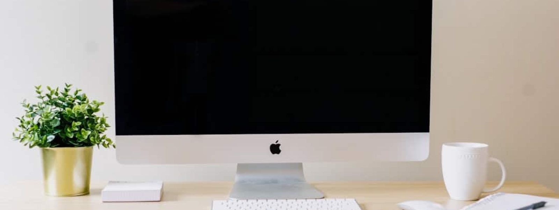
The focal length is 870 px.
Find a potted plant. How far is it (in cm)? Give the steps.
Position in the image: (64, 138)
Edges: (56, 88), (72, 195)
Size in the image = √((72 - 56)² + (195 - 88)²) = 108 px
True size ≈ 21.2 cm
Depth = focal length × true size / size in the image = 870 × 21.2 / 108 = 170.8 cm
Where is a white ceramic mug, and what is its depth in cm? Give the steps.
Position in the image: (467, 169)
Edges: (455, 142), (479, 197)
Size in the image = √((479 - 455)² + (197 - 142)²) = 60 px
True size ≈ 11.5 cm
Depth = focal length × true size / size in the image = 870 × 11.5 / 60 = 166.8 cm
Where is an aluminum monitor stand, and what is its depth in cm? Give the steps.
Position in the image: (271, 182)
Edges: (234, 180), (323, 195)
Size in the image = √((323 - 234)² + (195 - 180)²) = 90 px
True size ≈ 18.4 cm
Depth = focal length × true size / size in the image = 870 × 18.4 / 90 = 177.9 cm
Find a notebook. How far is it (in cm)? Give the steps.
Position in the image: (132, 191)
Edges: (101, 193), (162, 190)
Size in the image = √((162 - 101)² + (193 - 190)²) = 61 px
True size ≈ 11.8 cm
Depth = focal length × true size / size in the image = 870 × 11.8 / 61 = 168.3 cm
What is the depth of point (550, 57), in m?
2.000
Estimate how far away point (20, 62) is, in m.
1.942
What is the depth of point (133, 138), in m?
1.684
